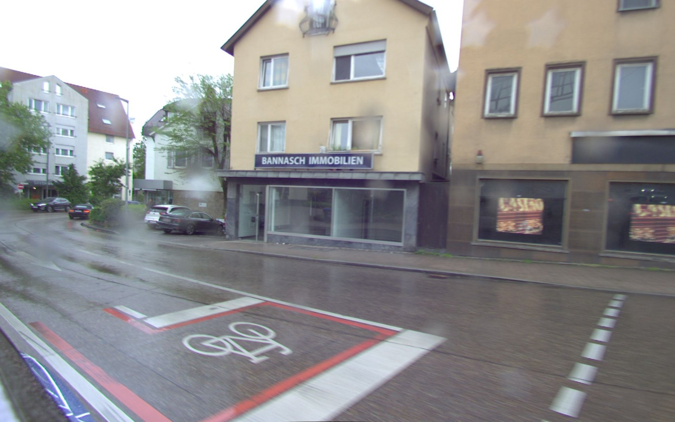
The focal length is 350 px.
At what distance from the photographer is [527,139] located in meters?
11.1

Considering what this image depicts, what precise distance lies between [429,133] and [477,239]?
194 inches

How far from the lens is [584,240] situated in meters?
10.6

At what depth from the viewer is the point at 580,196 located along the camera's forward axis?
10617 mm

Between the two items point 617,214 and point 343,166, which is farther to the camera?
point 343,166

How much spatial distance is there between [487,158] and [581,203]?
3.00m

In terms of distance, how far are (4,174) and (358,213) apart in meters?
52.9

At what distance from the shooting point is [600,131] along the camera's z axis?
10195mm

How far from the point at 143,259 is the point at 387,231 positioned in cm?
1134

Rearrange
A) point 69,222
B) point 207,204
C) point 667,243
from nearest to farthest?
1. point 667,243
2. point 207,204
3. point 69,222

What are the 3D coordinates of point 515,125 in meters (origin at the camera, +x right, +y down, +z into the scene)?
(5.88, -2.64, 11.23)

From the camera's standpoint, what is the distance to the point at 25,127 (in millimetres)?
38741

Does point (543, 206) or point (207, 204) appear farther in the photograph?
point (207, 204)

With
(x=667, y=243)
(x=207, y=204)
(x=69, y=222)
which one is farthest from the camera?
(x=69, y=222)

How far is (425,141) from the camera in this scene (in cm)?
1372

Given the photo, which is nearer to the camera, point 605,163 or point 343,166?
point 605,163

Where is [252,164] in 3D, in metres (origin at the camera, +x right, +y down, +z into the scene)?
(-3.50, -1.95, 15.46)

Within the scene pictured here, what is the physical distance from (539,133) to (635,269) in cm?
460

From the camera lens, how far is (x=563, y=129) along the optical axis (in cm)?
1069

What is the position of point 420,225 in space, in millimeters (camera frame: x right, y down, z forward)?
(3211, 563, 12714)

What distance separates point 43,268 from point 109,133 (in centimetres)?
5519

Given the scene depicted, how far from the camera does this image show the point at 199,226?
21085 millimetres

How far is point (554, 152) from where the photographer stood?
1081cm
